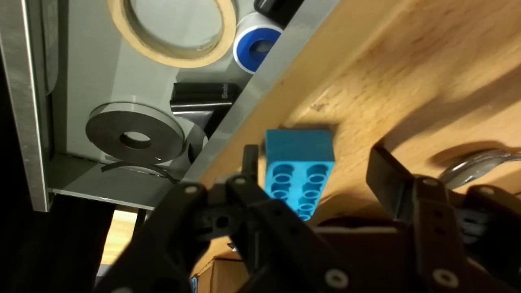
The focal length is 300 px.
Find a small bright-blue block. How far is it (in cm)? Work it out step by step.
Pixel: (299, 149)
Opposite edges: (266, 174), (329, 175)
Size in the image = √((329 - 266)² + (175 - 174)²) = 63 px
Physical size ≈ 3.1 cm
Distance = focal length × physical size / size in the image = 300 × 3.1 / 63 = 14.8 cm
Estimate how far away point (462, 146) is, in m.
0.17
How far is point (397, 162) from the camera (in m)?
0.14
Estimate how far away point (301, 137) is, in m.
0.14
